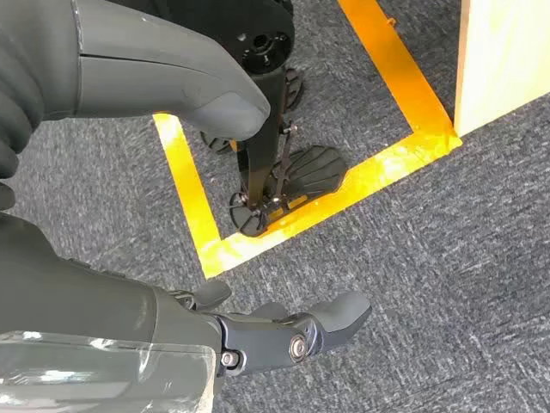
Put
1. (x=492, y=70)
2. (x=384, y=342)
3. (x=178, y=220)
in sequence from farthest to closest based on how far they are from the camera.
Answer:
(x=178, y=220)
(x=384, y=342)
(x=492, y=70)

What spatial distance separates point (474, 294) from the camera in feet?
1.82

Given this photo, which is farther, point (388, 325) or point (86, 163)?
point (86, 163)

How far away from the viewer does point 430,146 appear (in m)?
0.63

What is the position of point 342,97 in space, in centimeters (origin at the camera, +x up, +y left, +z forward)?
(20.8, -12.9, 71.1)

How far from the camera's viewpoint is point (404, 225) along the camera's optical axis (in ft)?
2.02

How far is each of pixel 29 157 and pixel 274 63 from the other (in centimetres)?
100.6

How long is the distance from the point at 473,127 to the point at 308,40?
1.218 feet

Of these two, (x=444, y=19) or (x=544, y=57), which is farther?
(x=444, y=19)

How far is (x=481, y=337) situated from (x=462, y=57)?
1.280 ft

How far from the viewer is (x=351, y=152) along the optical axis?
0.68m

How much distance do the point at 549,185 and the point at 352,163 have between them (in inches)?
11.72

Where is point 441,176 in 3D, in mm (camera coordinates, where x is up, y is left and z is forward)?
(49, -273, 611)

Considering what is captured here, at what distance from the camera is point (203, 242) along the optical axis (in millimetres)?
769

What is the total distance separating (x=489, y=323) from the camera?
0.54 meters

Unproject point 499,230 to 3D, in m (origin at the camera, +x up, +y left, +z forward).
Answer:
(-0.036, -0.340, 0.562)

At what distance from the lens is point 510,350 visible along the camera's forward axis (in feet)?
1.72

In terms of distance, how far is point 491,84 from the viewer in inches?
19.28

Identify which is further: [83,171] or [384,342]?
[83,171]

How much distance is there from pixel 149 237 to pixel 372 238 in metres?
0.49

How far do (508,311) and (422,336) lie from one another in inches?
4.96

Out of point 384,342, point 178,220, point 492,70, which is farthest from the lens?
point 178,220

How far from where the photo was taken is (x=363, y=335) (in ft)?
1.98
